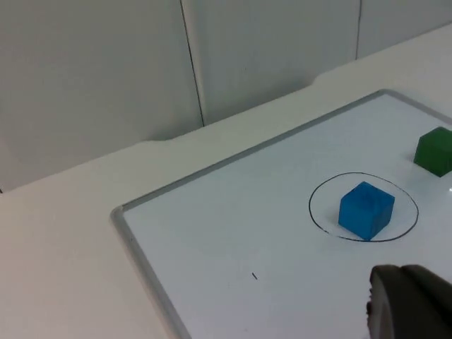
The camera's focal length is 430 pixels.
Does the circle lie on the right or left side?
right
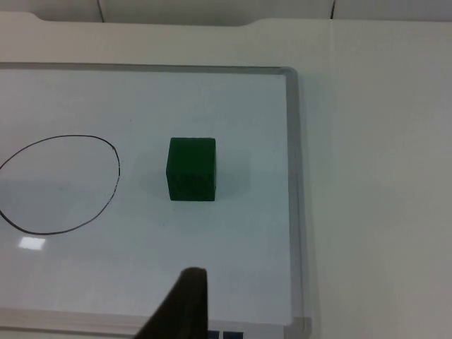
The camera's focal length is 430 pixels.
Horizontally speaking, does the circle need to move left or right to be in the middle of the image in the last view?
right
